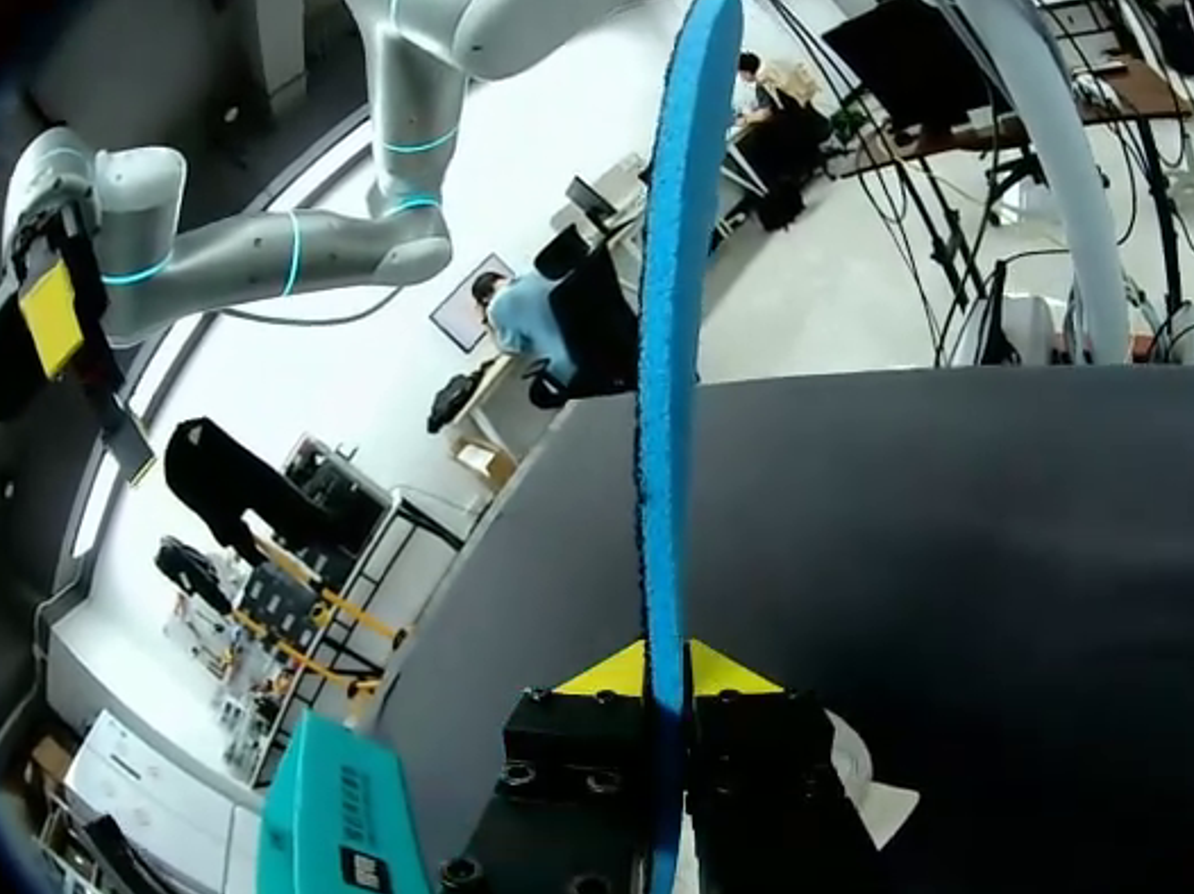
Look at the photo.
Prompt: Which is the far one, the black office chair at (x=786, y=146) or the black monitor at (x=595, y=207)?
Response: the black office chair

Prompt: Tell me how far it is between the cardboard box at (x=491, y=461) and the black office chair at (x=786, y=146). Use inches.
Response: about 131.1 inches

